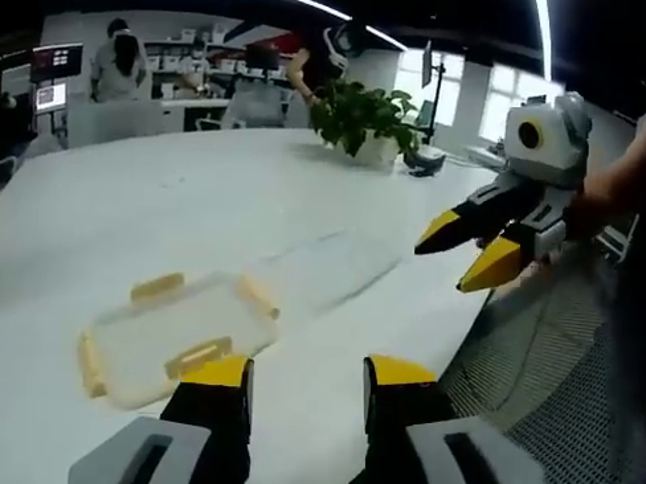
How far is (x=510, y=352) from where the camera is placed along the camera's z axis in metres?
0.245

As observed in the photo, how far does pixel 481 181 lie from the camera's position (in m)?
1.121

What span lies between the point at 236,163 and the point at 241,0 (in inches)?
194.40

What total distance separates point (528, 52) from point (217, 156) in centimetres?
521.4

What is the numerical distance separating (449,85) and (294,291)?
6.019 meters

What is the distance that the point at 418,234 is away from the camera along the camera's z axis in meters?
0.515

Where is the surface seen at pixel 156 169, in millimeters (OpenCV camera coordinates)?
(-417, -175, 600)

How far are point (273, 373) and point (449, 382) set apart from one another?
0.566 ft

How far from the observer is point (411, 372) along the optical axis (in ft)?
0.307

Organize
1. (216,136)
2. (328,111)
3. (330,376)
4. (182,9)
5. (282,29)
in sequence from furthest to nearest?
1. (282,29)
2. (182,9)
3. (216,136)
4. (328,111)
5. (330,376)

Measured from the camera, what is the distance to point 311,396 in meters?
0.210

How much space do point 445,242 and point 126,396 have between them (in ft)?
0.982

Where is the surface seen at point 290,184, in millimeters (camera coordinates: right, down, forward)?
(-75, -131, 632)

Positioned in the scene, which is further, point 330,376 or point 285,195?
point 285,195

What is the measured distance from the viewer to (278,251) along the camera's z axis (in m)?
0.390

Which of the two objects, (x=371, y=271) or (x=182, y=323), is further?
(x=371, y=271)

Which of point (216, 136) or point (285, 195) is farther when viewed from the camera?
point (216, 136)

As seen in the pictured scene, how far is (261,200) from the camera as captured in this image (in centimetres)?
53.1

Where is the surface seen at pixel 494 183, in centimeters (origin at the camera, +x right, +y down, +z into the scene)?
(16.8, -5.5, 23.4)

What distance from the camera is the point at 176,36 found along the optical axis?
3529 millimetres

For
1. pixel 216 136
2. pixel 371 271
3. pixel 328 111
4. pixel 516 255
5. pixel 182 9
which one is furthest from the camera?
pixel 182 9

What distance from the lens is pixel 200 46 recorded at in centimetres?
389.6

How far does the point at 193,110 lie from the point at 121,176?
2839mm
